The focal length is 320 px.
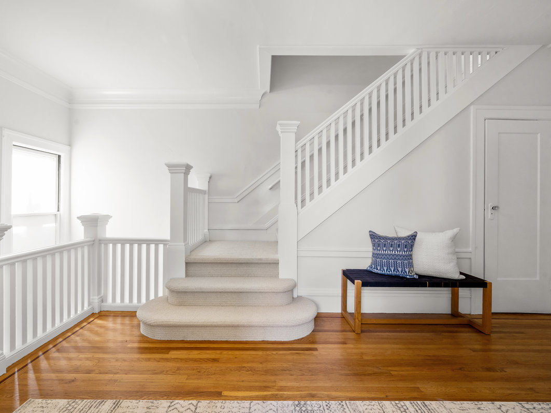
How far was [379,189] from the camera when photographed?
322 cm

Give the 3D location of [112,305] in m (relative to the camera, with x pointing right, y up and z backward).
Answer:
(-1.66, -1.01, -3.22)

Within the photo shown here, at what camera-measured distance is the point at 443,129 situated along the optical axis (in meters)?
3.26

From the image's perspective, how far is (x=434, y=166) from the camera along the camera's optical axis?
326 centimetres

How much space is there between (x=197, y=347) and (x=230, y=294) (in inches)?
21.3

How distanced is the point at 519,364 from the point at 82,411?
2.72 metres

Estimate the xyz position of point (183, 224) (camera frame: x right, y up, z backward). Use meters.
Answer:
(-0.88, -0.17, -3.03)

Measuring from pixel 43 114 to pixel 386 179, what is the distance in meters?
4.10

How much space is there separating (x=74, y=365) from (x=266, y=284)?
1.52m

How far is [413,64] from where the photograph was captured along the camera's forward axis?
10.6 ft

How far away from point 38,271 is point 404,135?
141 inches

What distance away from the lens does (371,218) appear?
3.22 meters

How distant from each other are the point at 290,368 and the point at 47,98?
13.9 ft

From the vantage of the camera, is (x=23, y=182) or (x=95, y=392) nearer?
(x=95, y=392)

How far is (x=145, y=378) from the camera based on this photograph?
195cm

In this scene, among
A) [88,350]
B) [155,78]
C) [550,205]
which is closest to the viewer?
[88,350]

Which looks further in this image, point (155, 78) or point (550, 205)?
point (155, 78)

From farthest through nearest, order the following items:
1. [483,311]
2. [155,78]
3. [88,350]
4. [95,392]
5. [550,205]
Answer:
1. [155,78]
2. [550,205]
3. [483,311]
4. [88,350]
5. [95,392]

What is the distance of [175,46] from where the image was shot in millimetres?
3187

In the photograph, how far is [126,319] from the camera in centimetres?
302

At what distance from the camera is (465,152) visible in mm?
3280

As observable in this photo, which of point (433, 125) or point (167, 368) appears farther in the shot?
point (433, 125)

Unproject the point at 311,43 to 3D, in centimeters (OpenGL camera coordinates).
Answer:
(36, 162, -321)
